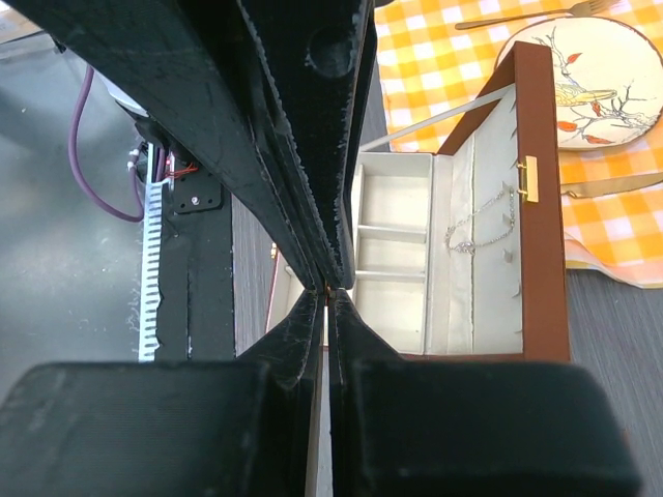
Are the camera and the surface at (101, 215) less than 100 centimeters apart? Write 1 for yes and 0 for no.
1

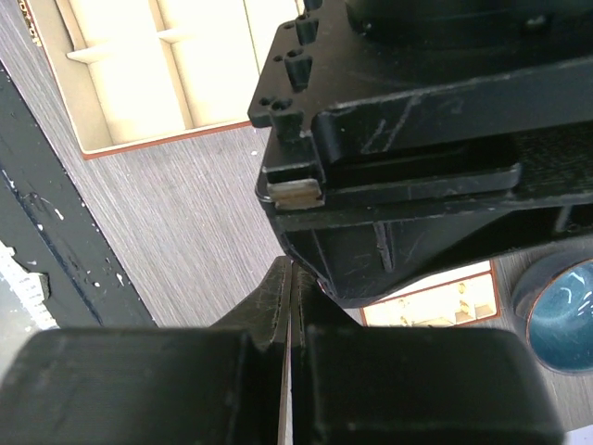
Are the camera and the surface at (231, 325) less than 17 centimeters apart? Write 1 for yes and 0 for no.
1

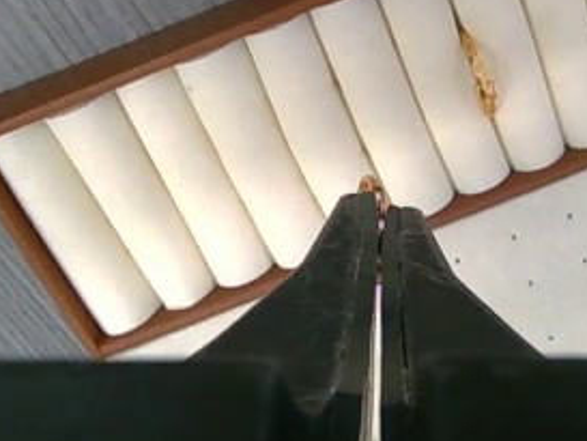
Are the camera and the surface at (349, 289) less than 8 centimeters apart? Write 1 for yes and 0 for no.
0

